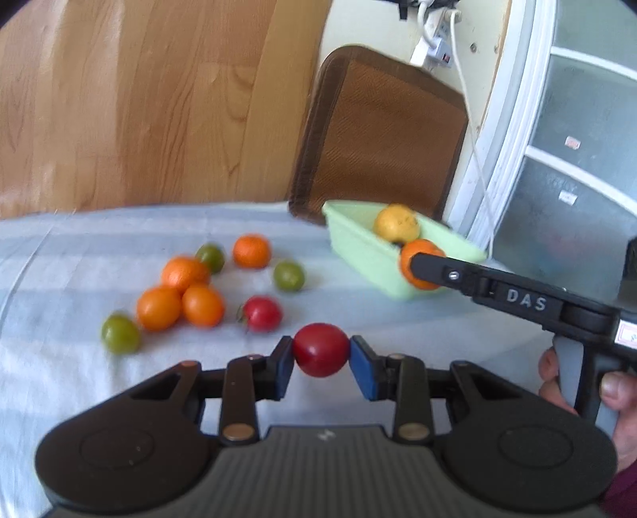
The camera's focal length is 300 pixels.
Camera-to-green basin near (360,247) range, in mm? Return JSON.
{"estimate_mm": 311}
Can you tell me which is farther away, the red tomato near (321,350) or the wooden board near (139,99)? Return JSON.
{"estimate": "wooden board"}
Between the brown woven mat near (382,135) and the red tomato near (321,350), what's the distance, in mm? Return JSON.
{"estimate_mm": 457}
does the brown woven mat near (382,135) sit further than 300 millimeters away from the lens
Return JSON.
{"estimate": true}
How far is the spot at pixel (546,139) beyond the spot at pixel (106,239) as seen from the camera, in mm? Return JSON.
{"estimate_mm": 195}
